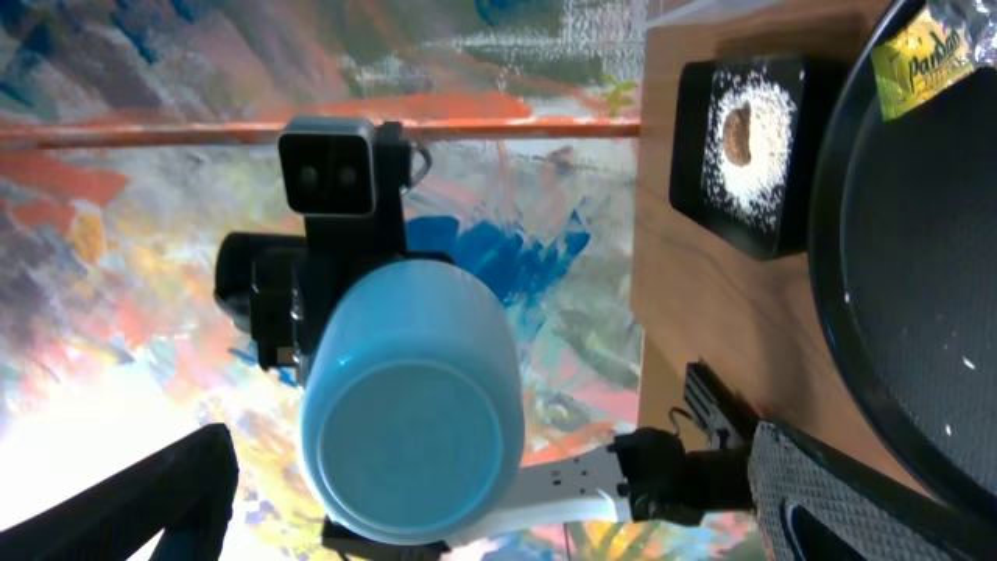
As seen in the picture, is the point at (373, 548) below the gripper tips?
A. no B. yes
B.
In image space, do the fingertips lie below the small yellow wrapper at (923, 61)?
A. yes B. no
A.
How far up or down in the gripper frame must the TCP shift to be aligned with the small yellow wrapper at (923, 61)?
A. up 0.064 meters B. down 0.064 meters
A.
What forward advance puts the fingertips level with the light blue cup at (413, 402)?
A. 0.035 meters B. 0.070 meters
A.
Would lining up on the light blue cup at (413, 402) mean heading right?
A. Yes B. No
B.
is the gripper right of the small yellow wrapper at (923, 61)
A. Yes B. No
B.
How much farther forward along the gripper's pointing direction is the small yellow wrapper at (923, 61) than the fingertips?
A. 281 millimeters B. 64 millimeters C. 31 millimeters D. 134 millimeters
A.
